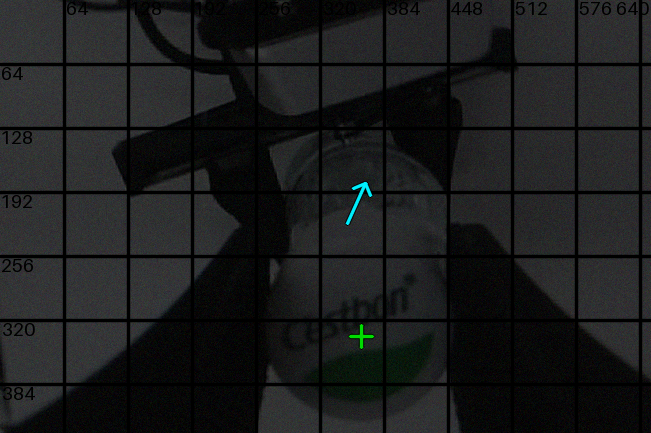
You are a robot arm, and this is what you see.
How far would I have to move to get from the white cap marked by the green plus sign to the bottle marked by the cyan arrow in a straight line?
~127 mm

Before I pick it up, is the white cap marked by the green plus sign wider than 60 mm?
nope

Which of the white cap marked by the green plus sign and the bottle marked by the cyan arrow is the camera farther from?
the bottle

